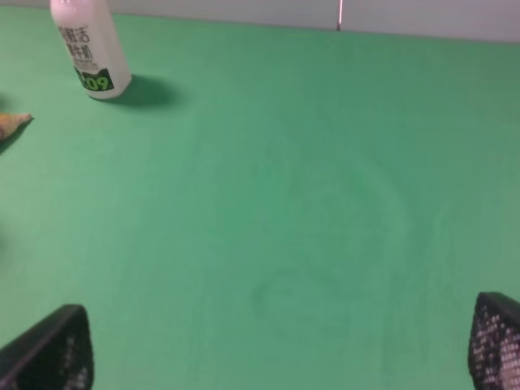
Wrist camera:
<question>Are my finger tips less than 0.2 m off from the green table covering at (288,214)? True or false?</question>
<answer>False.</answer>
